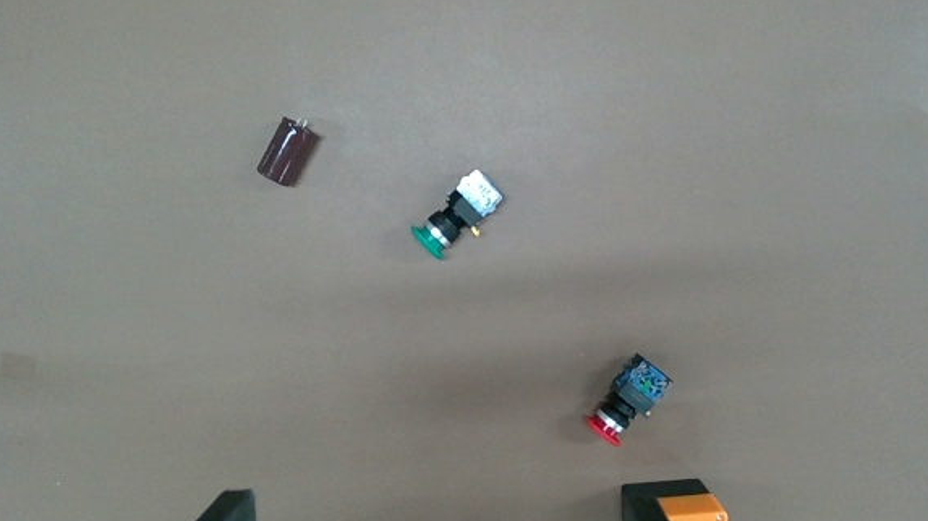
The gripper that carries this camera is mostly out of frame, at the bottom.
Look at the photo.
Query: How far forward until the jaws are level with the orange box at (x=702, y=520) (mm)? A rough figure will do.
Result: 339 mm
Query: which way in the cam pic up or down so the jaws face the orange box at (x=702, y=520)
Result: Down
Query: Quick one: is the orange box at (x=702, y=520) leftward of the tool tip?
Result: No
